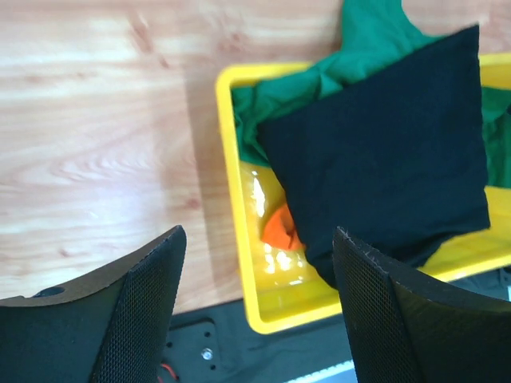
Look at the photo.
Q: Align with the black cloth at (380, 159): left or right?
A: right
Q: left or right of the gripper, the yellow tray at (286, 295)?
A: right
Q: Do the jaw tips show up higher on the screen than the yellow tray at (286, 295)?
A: yes
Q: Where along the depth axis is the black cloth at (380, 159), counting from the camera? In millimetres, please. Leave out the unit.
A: 299
